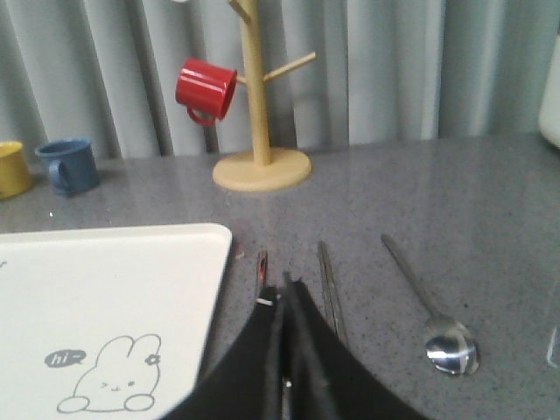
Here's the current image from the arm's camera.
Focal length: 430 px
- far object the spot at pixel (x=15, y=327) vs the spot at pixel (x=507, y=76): the spot at pixel (x=507, y=76)
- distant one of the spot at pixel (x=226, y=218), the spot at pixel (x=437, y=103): the spot at pixel (x=437, y=103)
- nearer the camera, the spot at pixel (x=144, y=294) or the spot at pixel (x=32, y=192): the spot at pixel (x=144, y=294)
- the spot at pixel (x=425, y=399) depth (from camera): 28.4 centimeters
